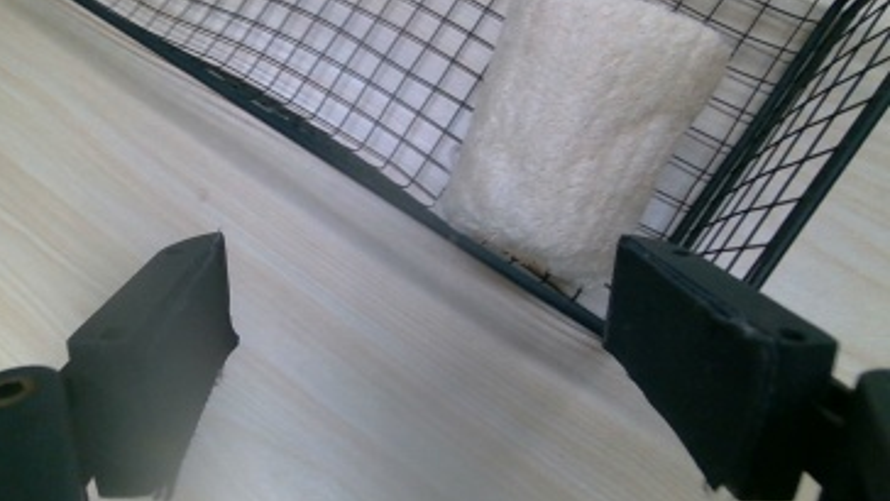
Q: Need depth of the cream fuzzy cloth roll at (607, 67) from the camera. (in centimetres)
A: The cream fuzzy cloth roll at (607, 67) sits about 14.0 centimetres away.
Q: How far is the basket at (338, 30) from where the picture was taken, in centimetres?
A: Maybe 23.8 centimetres.
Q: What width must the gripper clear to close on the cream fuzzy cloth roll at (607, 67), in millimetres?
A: About 56 millimetres across.
